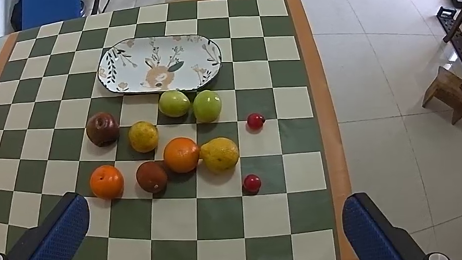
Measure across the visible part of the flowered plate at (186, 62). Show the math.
Physical size ~ 27.9 cm
Edges: (98, 67), (221, 60)
Size in pixels = sqrt((221 - 98)**2 + (67 - 60)**2) = 123 px
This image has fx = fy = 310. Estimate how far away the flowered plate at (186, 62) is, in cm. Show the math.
Depth = focal length * physical size / size in pixels = 310 * 27.9 / 123 = 70.3 cm
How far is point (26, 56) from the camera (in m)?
0.73
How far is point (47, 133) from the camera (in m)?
0.60
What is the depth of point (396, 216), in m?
1.12
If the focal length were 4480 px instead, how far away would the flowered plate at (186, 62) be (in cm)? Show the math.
Depth = focal length * physical size / size in pixels = 4480 * 27.9 / 123 = 1016.2 cm
